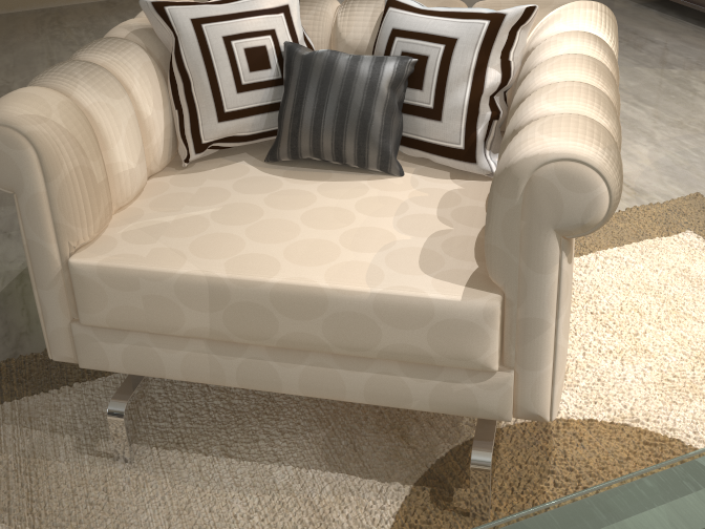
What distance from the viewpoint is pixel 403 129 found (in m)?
1.43

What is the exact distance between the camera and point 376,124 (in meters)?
1.38

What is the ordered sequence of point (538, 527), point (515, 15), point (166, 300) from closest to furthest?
point (166, 300)
point (515, 15)
point (538, 527)

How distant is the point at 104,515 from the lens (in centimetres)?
131

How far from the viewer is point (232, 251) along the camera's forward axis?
125 cm

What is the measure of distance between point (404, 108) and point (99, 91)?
0.45 meters

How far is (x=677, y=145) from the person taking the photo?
2317 mm

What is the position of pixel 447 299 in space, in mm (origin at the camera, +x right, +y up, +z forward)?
(116, -42, 1147)

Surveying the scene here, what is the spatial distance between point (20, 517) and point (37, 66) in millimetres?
2105

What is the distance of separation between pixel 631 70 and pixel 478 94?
1.62 metres

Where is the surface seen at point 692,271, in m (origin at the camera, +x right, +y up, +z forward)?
(0.65, -0.01, 1.79)

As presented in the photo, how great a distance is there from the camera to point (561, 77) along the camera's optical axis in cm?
123

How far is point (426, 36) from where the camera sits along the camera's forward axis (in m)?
1.40

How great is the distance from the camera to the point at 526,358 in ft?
3.86

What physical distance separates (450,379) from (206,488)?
0.40m

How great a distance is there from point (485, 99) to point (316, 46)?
1.14 feet

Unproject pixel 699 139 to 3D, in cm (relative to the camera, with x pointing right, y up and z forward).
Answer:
(88, 32, 234)

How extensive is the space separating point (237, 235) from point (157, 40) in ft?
1.36

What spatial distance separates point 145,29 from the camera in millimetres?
1487

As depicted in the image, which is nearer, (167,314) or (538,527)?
(167,314)

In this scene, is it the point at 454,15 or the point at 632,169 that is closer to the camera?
the point at 454,15

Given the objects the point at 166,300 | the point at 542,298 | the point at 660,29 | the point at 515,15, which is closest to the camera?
the point at 542,298

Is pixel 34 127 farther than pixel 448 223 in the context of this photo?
No
